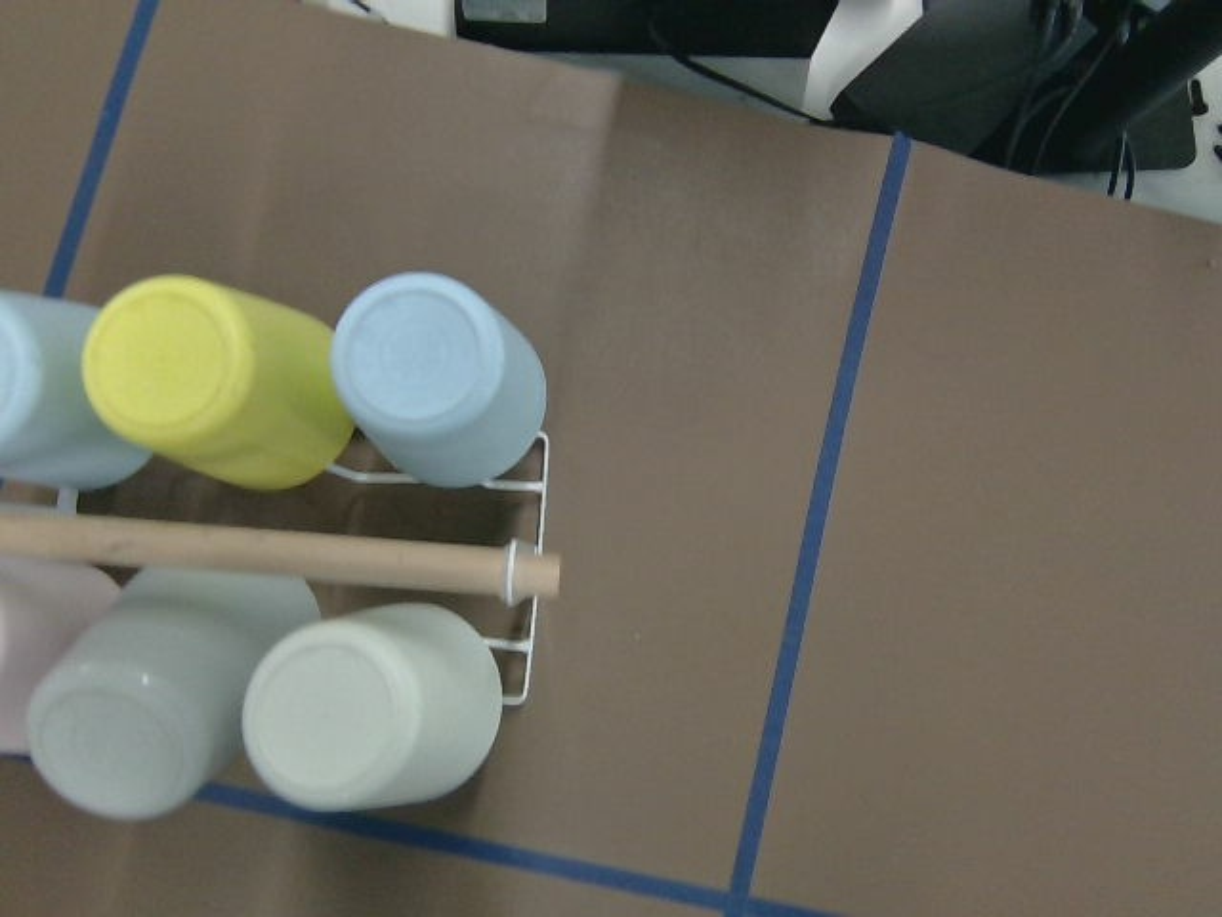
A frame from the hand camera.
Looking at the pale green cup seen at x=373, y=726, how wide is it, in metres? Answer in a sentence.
The pale green cup seen at x=373, y=726 is roughly 0.06m across.
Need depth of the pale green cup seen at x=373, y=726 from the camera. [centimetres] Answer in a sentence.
The distance from the camera to the pale green cup seen at x=373, y=726 is 27cm.
